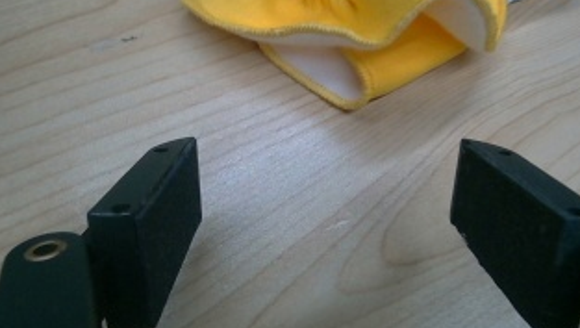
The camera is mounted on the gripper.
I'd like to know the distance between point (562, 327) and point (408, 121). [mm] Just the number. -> 78
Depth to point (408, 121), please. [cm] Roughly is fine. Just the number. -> 13
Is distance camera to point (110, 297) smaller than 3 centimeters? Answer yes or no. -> no
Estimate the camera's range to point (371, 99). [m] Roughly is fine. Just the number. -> 0.14
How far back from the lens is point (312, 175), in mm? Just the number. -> 122
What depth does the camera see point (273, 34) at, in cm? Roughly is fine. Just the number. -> 12
